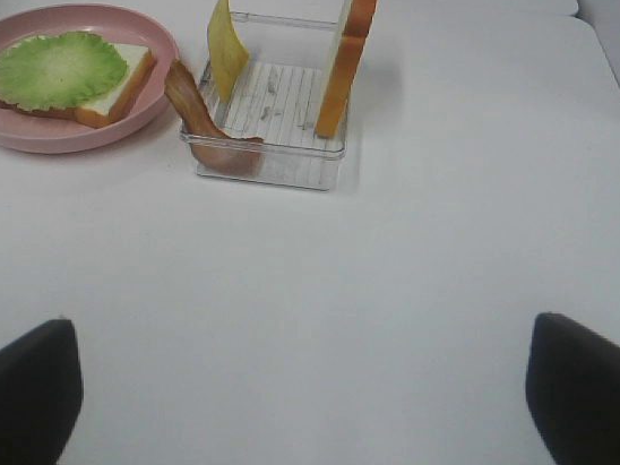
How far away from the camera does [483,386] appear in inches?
14.91

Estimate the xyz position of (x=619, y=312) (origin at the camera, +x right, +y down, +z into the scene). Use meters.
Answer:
(0.224, 0.058, 0.420)

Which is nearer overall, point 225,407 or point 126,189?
point 225,407

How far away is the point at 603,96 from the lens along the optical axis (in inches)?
22.85

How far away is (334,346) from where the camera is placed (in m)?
0.389

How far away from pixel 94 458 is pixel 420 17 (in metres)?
0.561

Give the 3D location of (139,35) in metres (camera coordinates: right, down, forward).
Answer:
(-0.175, -0.203, 0.576)

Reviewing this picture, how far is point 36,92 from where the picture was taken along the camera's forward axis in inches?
19.32

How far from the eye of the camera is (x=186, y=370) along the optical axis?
0.373m

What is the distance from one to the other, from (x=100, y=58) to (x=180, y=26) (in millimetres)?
127

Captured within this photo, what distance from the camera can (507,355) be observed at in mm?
393

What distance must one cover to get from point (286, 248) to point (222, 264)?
5.1cm

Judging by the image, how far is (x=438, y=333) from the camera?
0.401 meters

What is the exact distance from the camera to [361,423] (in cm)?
35.8

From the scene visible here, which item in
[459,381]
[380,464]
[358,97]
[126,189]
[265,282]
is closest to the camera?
[380,464]

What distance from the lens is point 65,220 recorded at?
44.3 cm

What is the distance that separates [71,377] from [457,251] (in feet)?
1.209

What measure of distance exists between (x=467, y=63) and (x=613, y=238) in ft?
0.802

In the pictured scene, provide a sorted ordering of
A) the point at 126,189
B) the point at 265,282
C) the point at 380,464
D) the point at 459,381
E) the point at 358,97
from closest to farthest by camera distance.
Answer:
the point at 380,464
the point at 459,381
the point at 265,282
the point at 126,189
the point at 358,97

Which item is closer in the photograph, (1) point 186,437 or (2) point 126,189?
(1) point 186,437

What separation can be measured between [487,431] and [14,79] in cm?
47.4

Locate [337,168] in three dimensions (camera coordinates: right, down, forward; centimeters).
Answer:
(2.3, -5.3, 45.8)
